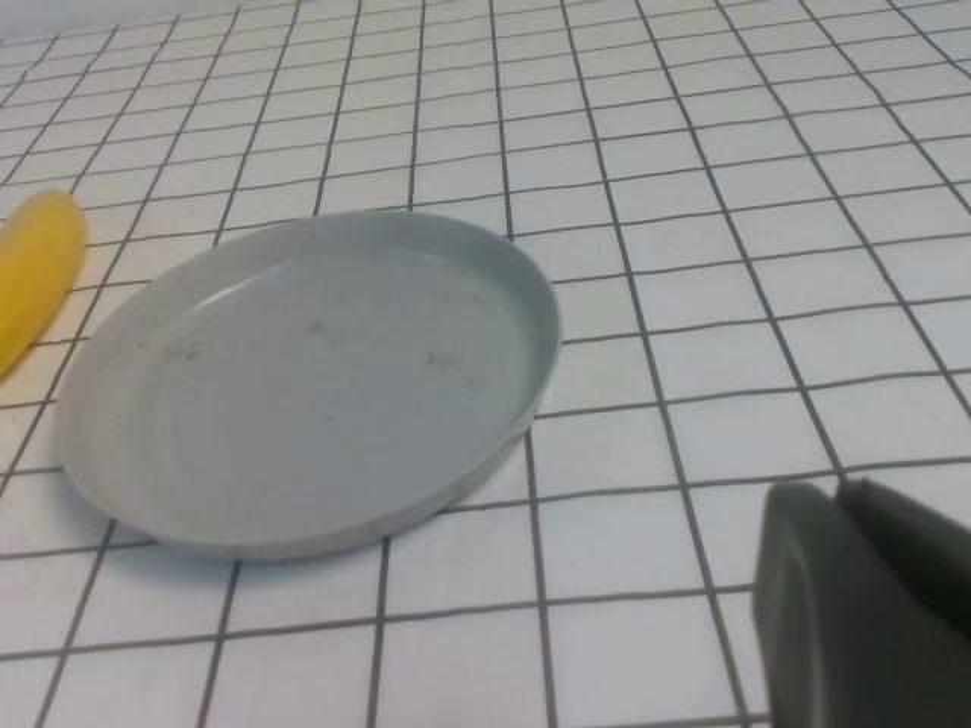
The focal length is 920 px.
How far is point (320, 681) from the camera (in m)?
0.263
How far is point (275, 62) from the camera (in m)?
0.611
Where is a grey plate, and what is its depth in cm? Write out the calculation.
Pixel: (305, 381)
Endpoints: (54, 440), (561, 335)
Size in pixels = sqrt((561 - 54)^2 + (440 - 335)^2) = 518 px
Actual size: about 18.8 cm
Distance = focal length * actual size / size in pixels = 920 * 18.8 / 518 = 33.4 cm
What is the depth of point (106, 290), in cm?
43.5
